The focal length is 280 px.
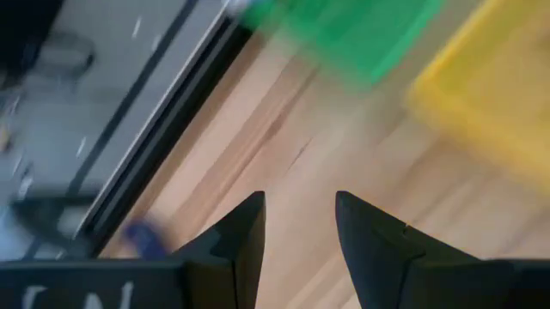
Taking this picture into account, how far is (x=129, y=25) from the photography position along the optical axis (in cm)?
138.6

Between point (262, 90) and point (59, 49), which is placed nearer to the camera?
point (262, 90)

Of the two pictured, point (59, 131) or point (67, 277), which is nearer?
point (67, 277)

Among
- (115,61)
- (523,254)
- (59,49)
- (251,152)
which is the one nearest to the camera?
(523,254)

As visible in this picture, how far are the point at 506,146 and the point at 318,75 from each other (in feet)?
0.392

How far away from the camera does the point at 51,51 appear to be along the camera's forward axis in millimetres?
1568

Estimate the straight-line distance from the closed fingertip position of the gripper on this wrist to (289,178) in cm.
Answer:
9.1

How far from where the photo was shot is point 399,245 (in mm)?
63

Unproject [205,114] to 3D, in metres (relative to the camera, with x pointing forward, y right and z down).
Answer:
(0.231, -0.059, -0.035)

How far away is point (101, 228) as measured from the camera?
0.243 metres

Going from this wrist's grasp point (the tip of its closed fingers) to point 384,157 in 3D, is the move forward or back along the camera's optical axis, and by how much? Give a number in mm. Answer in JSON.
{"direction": "forward", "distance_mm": 69}

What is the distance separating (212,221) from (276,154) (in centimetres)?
7.4

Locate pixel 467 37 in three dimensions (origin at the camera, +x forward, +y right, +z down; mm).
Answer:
(117, 80, -51)

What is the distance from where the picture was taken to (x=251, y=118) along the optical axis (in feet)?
0.707

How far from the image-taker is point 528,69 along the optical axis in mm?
152

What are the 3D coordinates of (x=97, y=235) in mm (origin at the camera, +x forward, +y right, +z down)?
(243, -159, 69)

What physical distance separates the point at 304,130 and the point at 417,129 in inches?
2.86

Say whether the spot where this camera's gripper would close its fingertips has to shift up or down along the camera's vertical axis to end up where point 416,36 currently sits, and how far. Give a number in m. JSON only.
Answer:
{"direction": "up", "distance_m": 0.074}

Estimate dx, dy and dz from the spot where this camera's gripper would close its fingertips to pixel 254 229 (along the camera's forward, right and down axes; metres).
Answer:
(-0.030, -0.017, 0.002)

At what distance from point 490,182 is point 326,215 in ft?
0.316

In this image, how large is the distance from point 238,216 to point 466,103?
15.3 centimetres

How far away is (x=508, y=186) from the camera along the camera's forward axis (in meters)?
0.153

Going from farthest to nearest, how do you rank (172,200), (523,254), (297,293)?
(172,200) > (297,293) > (523,254)

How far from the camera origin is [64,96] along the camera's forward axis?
1560 millimetres

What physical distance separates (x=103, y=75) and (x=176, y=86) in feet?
4.918

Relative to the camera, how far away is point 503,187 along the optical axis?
15.4 centimetres

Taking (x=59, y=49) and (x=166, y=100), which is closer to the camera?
(x=166, y=100)
